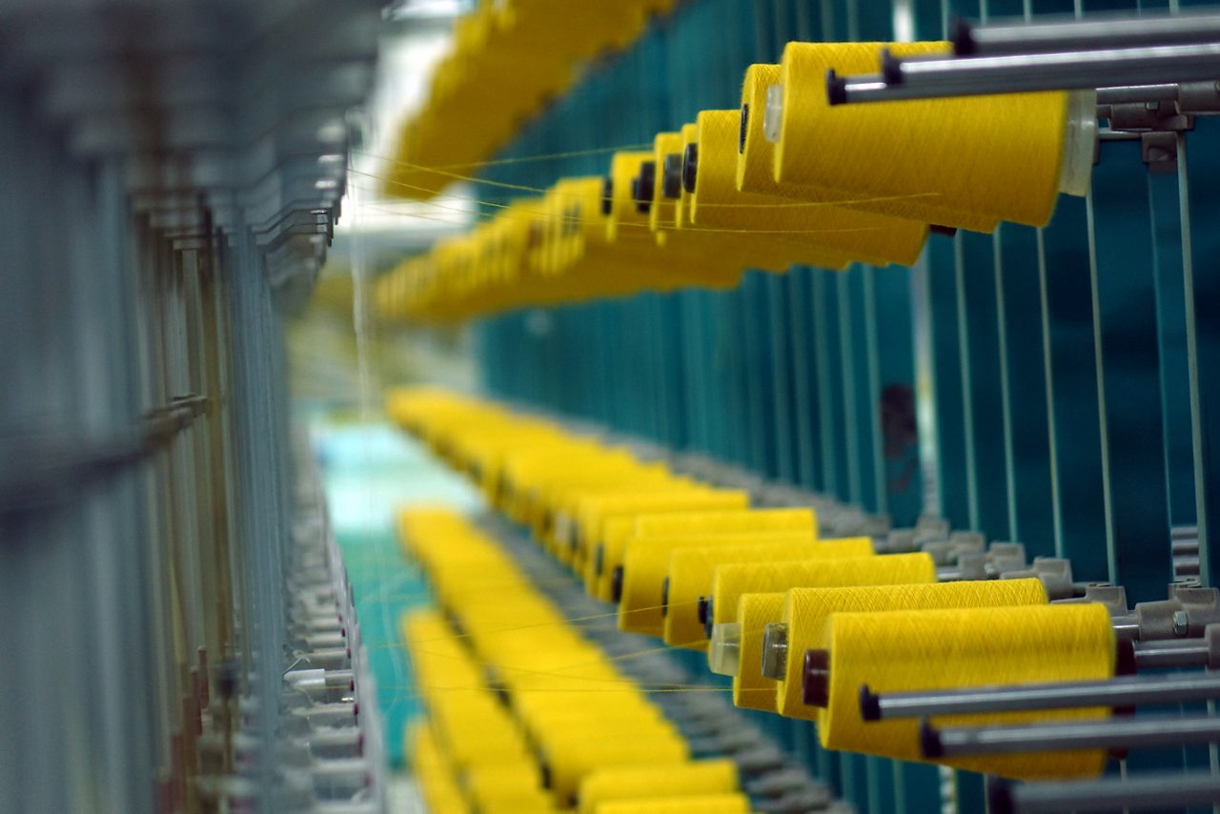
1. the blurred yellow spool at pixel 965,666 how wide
8 centimetres
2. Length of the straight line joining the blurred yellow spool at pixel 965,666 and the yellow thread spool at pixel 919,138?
28 centimetres
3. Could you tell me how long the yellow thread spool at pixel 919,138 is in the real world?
15 centimetres
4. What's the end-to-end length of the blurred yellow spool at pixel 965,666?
17 centimetres
